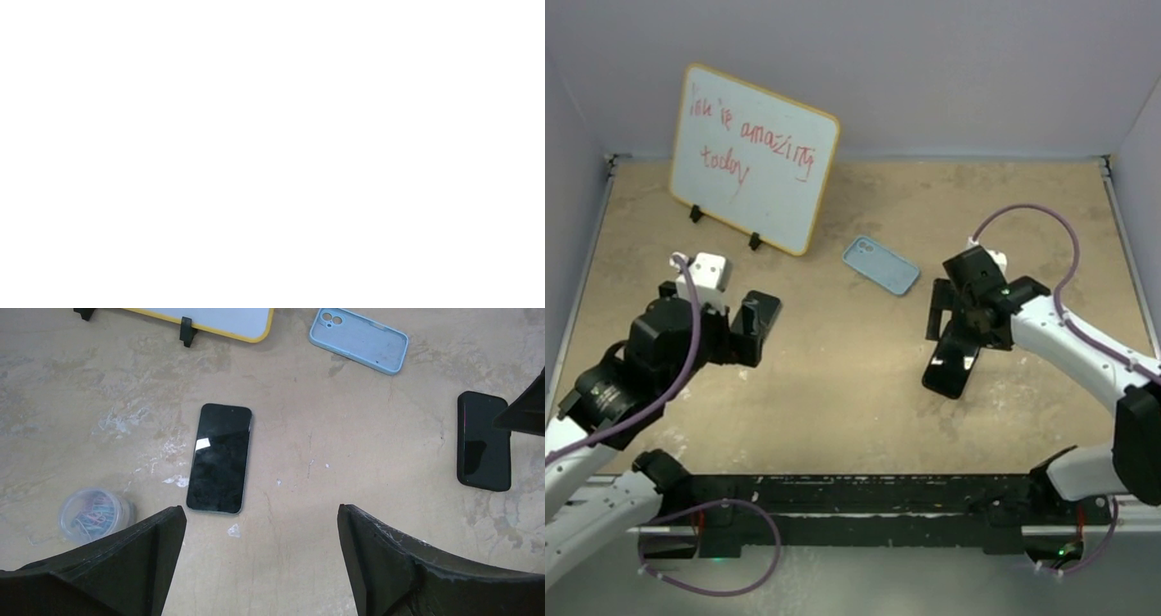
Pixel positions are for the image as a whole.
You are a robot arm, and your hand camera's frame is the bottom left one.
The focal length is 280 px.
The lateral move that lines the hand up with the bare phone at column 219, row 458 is seven centimetres to the left.
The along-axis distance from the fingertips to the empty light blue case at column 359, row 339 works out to thirty-six centimetres.
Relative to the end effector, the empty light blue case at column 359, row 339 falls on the right.
